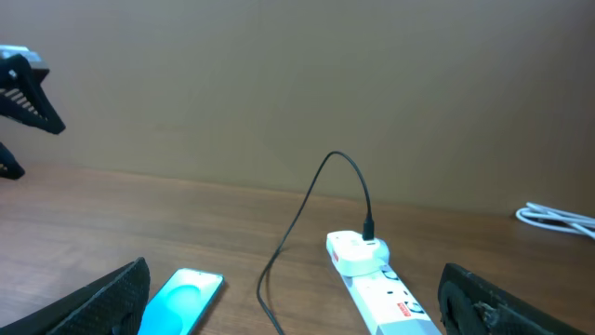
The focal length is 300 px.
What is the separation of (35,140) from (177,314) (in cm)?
74.1

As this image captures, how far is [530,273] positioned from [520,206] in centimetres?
20.4

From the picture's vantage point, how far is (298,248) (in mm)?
472

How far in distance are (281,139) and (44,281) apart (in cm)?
44.4

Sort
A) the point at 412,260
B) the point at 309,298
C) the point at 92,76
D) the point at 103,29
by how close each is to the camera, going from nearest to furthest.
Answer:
the point at 309,298 < the point at 412,260 < the point at 103,29 < the point at 92,76

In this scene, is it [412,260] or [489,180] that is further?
[489,180]

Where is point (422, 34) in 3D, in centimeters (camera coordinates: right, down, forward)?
(22.6, -23.3, 53.0)

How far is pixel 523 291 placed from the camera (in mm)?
399

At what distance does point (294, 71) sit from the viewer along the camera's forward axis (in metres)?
0.59

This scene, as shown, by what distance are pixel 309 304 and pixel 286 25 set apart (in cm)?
48.0

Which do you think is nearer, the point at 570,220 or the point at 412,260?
the point at 412,260

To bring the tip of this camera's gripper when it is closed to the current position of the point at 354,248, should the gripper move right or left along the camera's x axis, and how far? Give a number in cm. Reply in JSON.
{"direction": "right", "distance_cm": 7.6}

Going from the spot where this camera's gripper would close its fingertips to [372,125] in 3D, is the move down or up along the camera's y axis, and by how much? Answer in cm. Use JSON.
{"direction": "up", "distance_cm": 11.7}

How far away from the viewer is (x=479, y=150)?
0.58 meters

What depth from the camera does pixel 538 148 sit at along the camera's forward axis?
21.84 inches

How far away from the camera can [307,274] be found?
41.5 centimetres

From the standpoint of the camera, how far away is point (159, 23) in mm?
613

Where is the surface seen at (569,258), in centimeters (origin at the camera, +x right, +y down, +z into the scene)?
(43.9, 14.6, 47.7)

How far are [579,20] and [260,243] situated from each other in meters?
0.62

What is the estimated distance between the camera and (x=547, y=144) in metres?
0.55

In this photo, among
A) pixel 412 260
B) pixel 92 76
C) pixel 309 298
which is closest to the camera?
pixel 309 298

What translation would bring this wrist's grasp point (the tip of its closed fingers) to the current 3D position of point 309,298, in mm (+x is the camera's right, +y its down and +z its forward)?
(18, 129, 279)

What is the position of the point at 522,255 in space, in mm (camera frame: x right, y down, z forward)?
(363, 142, 477)

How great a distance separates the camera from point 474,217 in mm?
593

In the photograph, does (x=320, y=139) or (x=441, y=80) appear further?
(x=320, y=139)

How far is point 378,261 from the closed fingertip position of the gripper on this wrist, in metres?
0.32

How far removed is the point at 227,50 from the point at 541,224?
69.6cm
